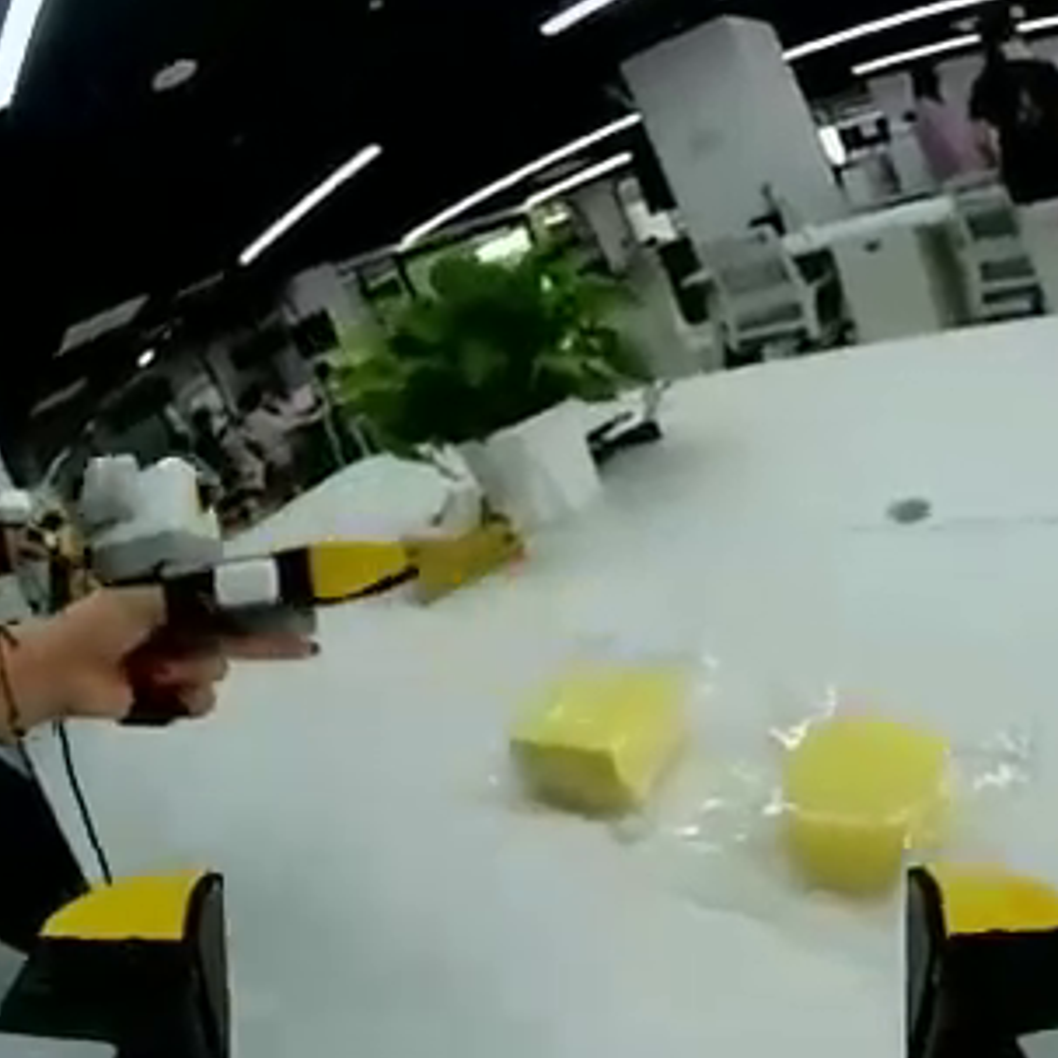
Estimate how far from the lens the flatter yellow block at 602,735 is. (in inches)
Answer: about 15.7in
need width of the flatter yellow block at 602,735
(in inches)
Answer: about 3.7in
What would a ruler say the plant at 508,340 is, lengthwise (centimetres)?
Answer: about 36.6cm
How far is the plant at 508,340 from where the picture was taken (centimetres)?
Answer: about 77.7cm
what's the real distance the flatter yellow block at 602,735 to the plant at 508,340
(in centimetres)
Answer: about 51.1cm
